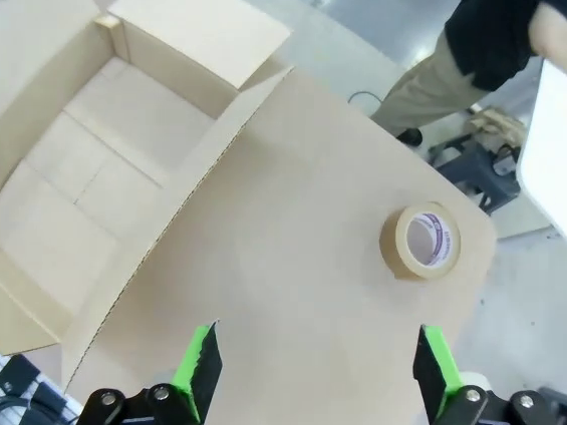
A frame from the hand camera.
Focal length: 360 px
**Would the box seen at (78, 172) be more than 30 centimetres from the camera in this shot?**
Yes.

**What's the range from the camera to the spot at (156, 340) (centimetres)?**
About 43 centimetres.

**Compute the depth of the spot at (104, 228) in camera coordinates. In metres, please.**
About 0.45 metres.

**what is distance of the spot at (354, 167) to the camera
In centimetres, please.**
About 54 centimetres.

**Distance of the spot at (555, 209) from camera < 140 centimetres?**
Yes.

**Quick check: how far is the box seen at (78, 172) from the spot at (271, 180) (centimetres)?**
About 28 centimetres.

